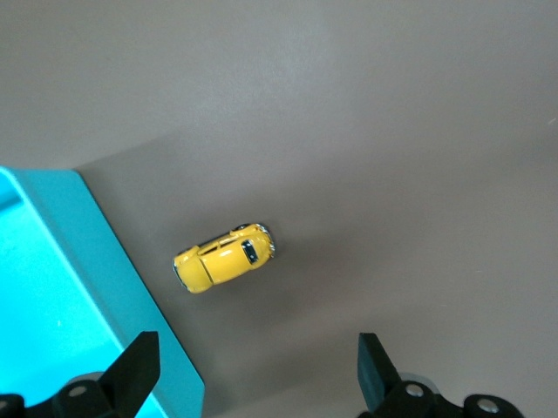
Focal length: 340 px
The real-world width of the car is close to 1.8 in.
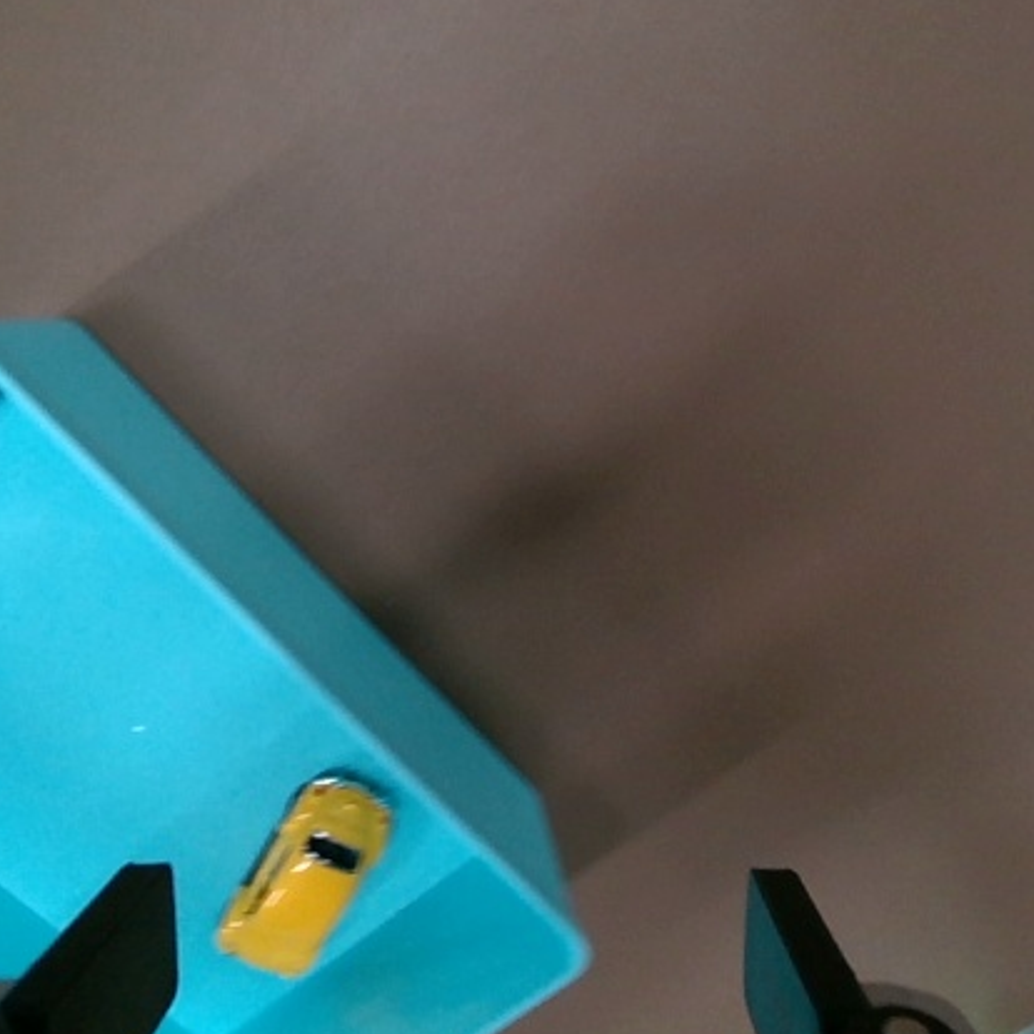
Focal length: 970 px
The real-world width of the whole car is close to 1.7 in.
